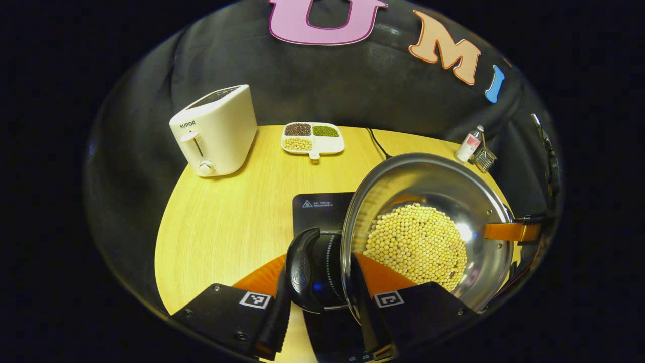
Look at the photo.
<question>Tell me how far it is between the point at (254, 167) and the point at (280, 177). Report lengths in millimeters. Just the number.</question>
<answer>67</answer>
<question>Estimate how far from the lens the point at (208, 189) is. Report lengths in millimeters. Just the number.</question>
<answer>255</answer>
<question>What's the distance from my viewpoint to the point at (237, 185) (millimeters)? Just the number.</question>
<answer>273</answer>
<question>Along the viewing direction, how far away is the point at (431, 109) (millimeters)? Just the number.</question>
<answer>411</answer>
